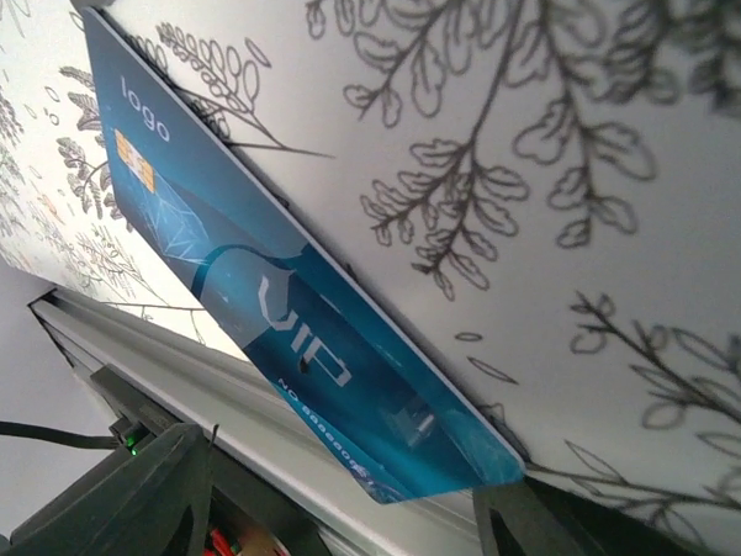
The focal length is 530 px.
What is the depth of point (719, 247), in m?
0.03
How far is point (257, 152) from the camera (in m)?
0.07
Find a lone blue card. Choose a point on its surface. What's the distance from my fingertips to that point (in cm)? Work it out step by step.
Where the fingertips would meet: pixel (348, 453), depth ≈ 9.5 cm
Lone blue card: pixel (294, 322), depth ≈ 8.4 cm
Forward = object depth - fingertip depth = 8.4 - 9.5 = -1.1 cm
Right of the fingertips ≈ -0.9 cm
Down from the fingertips ≈ -2.5 cm
Total distance = √(forward² + right² + down²) = √((-1.1)² + (-0.9)² + (-2.5)²) = 2.9 cm
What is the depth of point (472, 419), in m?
0.06
